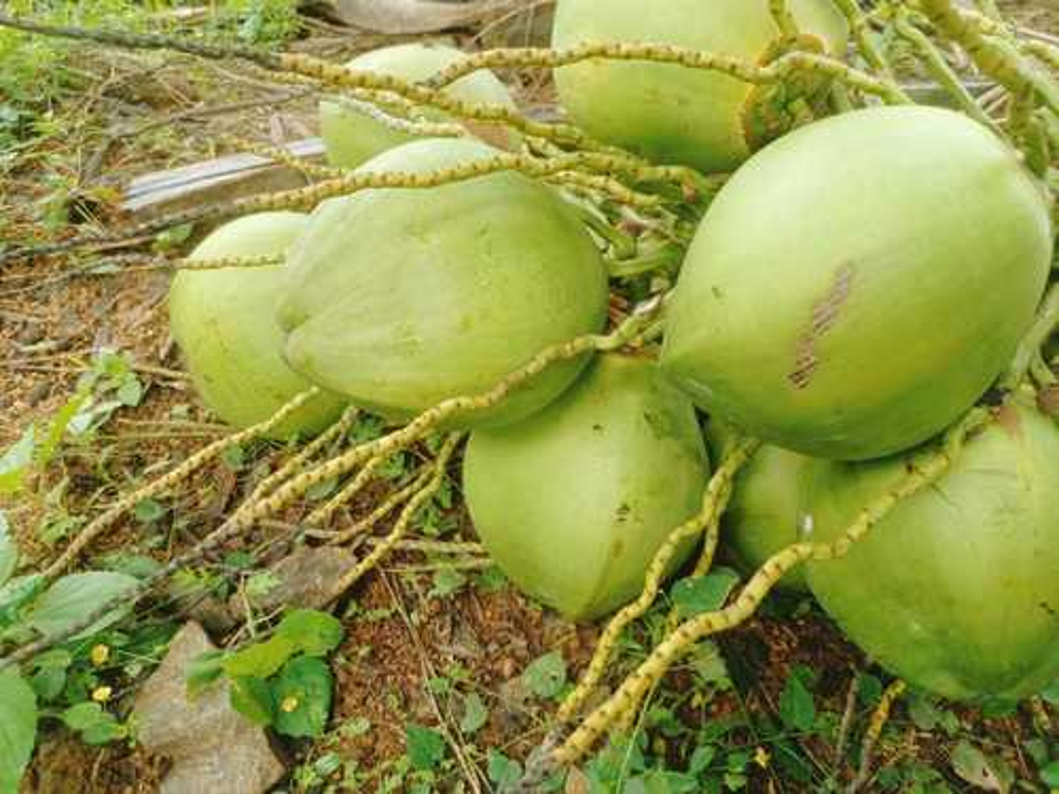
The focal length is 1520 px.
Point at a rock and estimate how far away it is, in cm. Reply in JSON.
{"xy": [299, 581], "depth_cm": 117.0}
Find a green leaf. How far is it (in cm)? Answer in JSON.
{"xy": [79, 602], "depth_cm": 107.1}
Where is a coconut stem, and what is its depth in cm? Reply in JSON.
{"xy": [674, 60], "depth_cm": 86.0}
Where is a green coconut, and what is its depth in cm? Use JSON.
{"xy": [860, 284], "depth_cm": 82.5}
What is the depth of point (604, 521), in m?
1.001
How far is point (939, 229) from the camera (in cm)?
82.4
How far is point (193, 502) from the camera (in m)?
1.270
